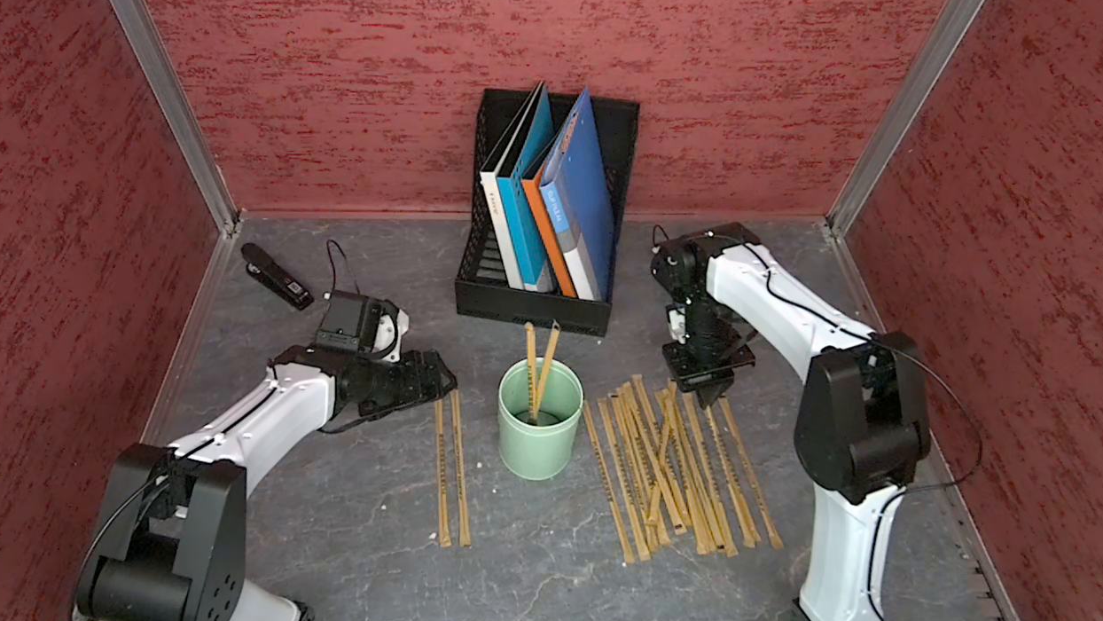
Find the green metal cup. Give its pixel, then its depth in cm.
(543, 450), 86.7 cm
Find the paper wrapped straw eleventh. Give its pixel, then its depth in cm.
(678, 524), 84.9 cm
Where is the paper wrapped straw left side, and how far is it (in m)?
(465, 539), 0.854 m
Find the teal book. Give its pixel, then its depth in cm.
(520, 224), 91.1 cm
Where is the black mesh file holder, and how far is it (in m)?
(482, 287), 1.024 m
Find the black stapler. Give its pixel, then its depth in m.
(259, 263), 1.110 m
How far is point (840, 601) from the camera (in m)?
0.620
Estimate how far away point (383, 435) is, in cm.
95.1
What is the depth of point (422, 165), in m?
1.172
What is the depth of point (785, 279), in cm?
63.8
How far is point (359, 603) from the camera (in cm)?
80.5
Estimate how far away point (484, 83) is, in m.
1.034
